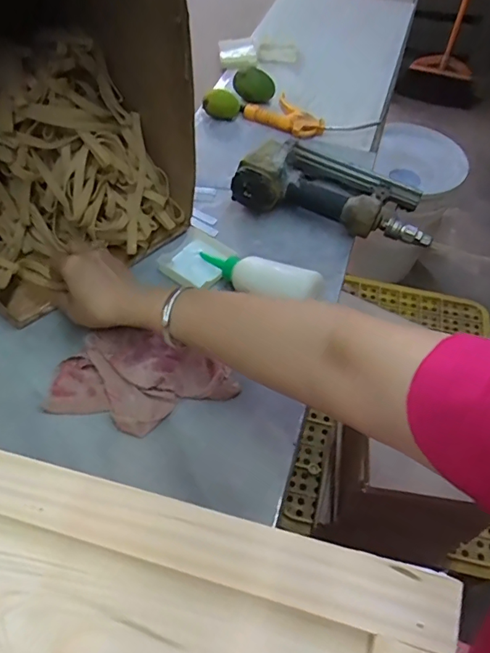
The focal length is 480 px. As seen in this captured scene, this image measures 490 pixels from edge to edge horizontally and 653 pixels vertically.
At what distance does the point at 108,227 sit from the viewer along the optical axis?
0.588 metres

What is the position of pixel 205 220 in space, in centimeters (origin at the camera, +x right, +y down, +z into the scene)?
(-5.4, -14.5, 65.3)

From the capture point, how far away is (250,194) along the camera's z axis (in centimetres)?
63.2

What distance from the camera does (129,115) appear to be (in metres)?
0.557

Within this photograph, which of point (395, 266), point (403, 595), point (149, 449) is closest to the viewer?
point (403, 595)

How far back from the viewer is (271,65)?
898 millimetres

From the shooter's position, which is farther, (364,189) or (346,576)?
(364,189)

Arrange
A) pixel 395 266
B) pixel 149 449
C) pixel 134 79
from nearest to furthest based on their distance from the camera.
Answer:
1. pixel 149 449
2. pixel 134 79
3. pixel 395 266

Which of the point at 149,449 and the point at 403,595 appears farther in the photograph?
the point at 149,449

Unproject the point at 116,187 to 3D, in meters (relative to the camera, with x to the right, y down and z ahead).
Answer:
(-0.155, -0.167, 0.577)

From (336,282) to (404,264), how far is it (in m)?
1.051

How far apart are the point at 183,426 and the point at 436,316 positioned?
77.5 centimetres

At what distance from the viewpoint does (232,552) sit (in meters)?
0.194

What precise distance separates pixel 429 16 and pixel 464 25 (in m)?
0.149

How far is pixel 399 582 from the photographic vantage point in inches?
7.22

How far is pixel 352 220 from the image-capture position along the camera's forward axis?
614 millimetres

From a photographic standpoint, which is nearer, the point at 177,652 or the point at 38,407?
the point at 177,652

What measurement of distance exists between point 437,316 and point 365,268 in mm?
598

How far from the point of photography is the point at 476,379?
24.5cm

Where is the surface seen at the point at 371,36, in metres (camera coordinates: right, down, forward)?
(0.253, -0.579, 0.957)

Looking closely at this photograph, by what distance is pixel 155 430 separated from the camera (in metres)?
0.475

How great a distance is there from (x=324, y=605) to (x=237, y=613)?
35mm

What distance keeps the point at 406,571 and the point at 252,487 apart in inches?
10.97
